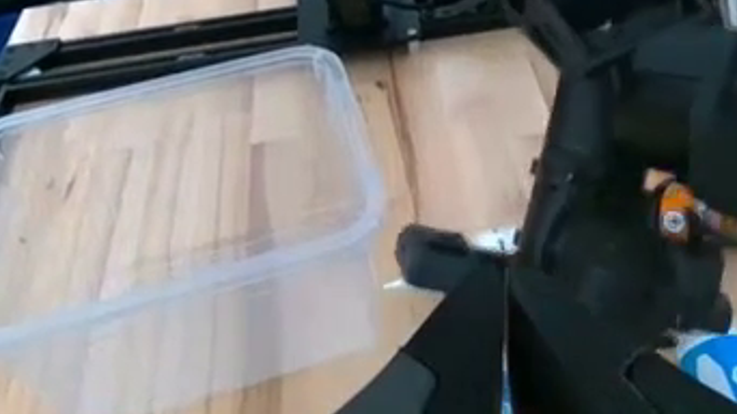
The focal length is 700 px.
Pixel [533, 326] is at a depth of 3.3 in.
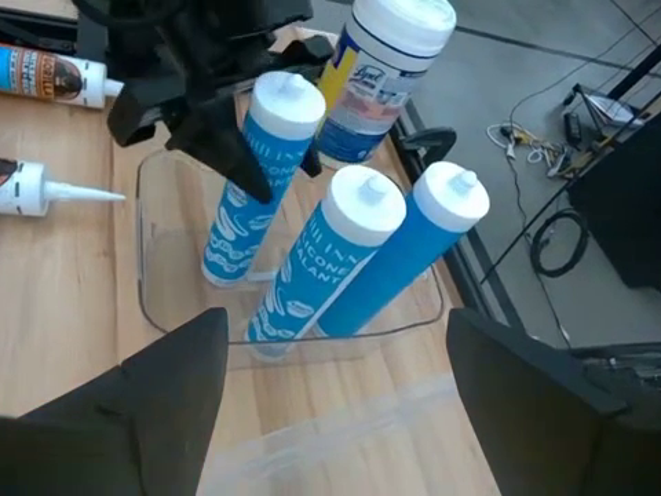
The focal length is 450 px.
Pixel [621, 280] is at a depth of 85.2 in.
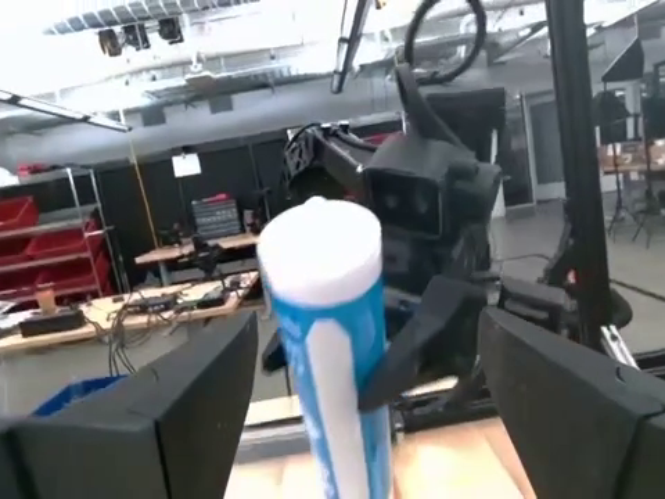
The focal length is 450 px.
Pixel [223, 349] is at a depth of 3.2 in.
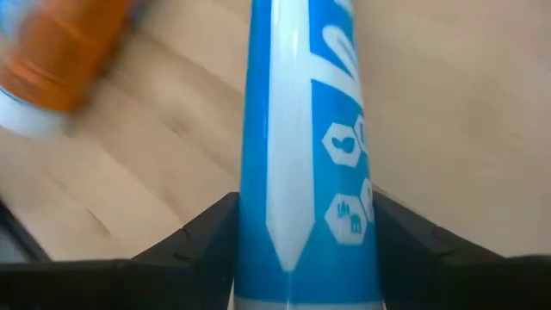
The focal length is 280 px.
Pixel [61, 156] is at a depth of 9.2 in.
